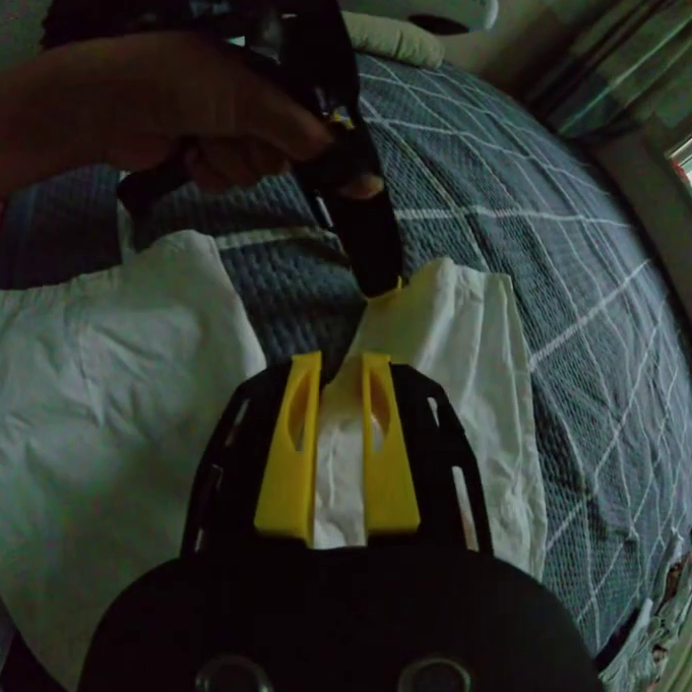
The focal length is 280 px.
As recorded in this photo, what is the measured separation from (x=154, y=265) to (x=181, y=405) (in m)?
0.11

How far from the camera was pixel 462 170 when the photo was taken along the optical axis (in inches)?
16.61

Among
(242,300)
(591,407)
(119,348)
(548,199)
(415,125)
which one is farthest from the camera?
(548,199)

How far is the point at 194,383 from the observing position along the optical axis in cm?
18.1

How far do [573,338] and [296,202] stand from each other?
46.3 centimetres

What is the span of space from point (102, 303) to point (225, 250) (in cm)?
11.0

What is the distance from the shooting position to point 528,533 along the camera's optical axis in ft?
0.77

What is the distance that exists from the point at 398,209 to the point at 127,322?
29.8cm

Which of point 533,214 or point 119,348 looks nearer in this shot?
point 119,348

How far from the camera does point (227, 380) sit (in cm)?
18.7

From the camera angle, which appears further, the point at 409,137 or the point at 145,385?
the point at 409,137

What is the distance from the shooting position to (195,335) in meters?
0.19

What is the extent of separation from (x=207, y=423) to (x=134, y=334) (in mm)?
84

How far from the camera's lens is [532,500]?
0.25 meters

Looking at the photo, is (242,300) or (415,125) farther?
(415,125)

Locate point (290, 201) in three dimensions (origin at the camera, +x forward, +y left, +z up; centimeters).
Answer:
(26.6, 5.7, 14.6)

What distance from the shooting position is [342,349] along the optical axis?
0.23 metres

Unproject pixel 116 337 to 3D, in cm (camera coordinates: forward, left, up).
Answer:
(16.7, 16.5, 0.8)

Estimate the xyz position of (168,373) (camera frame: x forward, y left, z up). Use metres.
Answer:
(0.177, 0.124, -0.018)

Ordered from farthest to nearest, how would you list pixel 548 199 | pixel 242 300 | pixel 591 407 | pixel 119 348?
pixel 548 199, pixel 591 407, pixel 242 300, pixel 119 348

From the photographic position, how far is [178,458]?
163 mm

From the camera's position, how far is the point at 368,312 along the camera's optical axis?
248 mm

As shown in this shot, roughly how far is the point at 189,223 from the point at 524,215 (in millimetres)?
543
